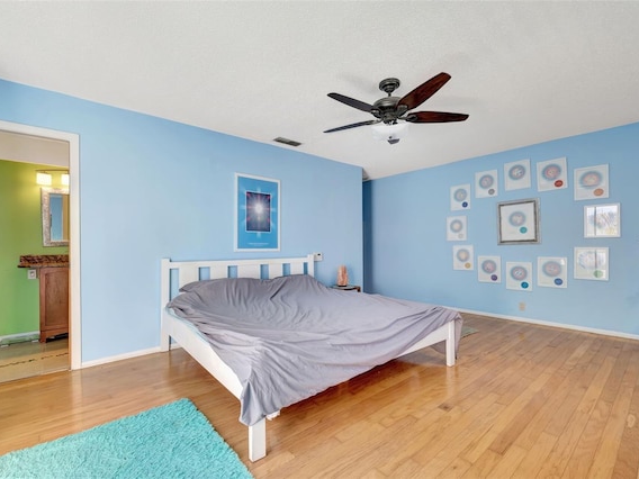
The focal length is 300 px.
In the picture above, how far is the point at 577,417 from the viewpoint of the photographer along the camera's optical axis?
1.88m

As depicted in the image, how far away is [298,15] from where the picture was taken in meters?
1.78

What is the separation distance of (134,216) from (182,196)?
1.70ft

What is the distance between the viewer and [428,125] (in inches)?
134

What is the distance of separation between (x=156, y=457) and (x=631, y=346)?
4.44 metres

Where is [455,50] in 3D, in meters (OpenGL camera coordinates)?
(0.95, 1.33, -2.09)

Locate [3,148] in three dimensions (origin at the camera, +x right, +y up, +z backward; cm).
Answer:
(-360, 103, -334)

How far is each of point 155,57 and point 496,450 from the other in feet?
10.9

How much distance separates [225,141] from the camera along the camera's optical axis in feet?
11.7

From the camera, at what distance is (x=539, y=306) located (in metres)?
4.03

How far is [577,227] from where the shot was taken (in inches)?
147

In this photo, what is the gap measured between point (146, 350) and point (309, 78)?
3.02 meters

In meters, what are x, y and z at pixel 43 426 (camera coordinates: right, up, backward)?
(-1.69, -1.15, -1.79)

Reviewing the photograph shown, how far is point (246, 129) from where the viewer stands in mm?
3450

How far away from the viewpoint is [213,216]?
3.45 meters

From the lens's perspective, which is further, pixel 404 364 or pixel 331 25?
pixel 404 364

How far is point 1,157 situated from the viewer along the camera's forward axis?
3.50 meters

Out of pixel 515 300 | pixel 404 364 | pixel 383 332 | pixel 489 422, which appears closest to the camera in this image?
pixel 489 422

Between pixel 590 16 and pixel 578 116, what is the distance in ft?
5.94

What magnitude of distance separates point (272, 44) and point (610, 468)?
3.06 meters

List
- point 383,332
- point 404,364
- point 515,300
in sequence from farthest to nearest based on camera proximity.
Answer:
point 515,300, point 404,364, point 383,332

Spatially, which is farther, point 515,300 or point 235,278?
point 515,300
